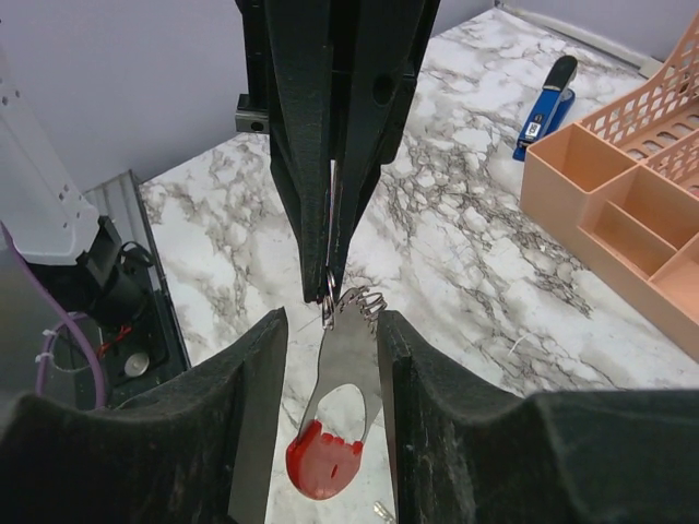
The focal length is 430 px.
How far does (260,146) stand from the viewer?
0.682 meters

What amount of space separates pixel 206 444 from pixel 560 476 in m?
0.050

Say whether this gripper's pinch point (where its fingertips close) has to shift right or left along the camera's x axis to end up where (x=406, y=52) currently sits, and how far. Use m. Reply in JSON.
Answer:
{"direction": "right", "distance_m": 0.025}

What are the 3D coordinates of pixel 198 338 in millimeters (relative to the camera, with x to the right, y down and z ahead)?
(-177, 87, 496)

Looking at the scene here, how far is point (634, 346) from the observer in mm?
388

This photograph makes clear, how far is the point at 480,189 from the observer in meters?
0.533

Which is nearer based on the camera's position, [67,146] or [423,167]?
[423,167]

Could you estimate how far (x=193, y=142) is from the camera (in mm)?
735

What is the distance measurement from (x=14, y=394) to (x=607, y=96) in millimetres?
846

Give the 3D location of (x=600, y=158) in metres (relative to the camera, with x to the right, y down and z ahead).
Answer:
(0.253, -0.107, 0.434)

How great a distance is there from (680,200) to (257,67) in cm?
38.3

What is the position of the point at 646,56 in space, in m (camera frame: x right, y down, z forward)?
(0.422, -0.298, 0.609)

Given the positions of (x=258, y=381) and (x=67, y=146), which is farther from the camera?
(x=67, y=146)

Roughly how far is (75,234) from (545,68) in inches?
26.00

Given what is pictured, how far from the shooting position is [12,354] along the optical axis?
0.539 m

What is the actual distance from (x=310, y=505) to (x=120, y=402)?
0.801 ft

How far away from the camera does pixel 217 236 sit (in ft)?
1.921

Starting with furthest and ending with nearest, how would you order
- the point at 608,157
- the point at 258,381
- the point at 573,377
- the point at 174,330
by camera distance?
the point at 174,330
the point at 608,157
the point at 573,377
the point at 258,381

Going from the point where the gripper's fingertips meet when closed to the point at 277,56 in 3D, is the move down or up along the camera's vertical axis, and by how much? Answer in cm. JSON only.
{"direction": "up", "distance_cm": 8.6}

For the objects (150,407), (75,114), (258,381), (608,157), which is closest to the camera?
(150,407)

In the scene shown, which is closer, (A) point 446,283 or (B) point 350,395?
(B) point 350,395

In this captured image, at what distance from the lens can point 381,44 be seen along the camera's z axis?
140 mm

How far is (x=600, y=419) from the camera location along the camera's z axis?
0.033 metres

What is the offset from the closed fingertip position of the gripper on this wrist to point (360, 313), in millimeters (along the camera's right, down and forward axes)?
(11, 3, 30)

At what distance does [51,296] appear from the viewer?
433 mm

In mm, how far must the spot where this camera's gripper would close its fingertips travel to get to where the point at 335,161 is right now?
56

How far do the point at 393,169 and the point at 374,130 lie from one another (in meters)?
0.446
